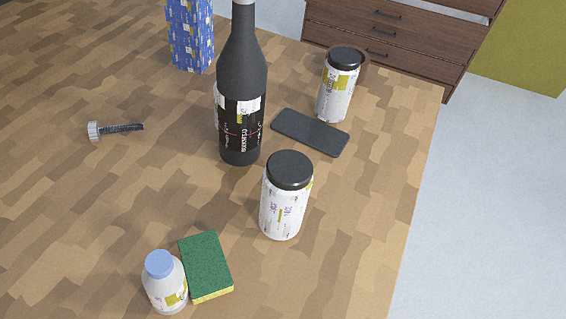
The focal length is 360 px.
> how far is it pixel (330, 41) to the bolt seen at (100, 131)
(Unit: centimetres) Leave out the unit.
155.4
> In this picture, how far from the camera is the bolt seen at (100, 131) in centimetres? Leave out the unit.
61.7
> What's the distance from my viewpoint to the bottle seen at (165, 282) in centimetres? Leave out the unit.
39.9
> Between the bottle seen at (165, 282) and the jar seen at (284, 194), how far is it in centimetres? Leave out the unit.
17.3
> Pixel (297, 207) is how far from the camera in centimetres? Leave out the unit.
47.7
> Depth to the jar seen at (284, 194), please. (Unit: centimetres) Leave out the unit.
45.1
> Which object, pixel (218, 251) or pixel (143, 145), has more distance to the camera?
pixel (143, 145)
